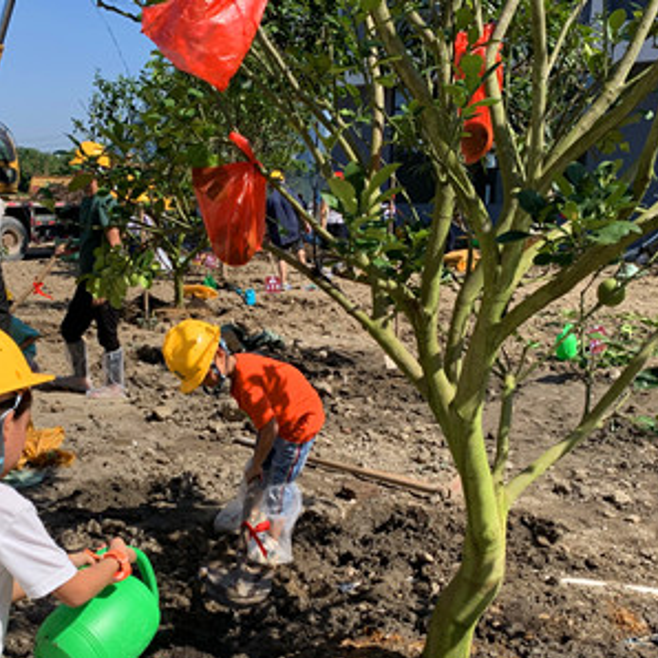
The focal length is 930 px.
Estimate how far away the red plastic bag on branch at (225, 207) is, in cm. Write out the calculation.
Endpoints: (228, 136), (261, 247)
Real span ≈ 30.1 cm
Apparent span = sqrt((261 - 228)^2 + (247 - 136)^2) = 116 px
Distance = focal length * real span / apparent span = 930 * 30.1 / 116 = 241.3 cm
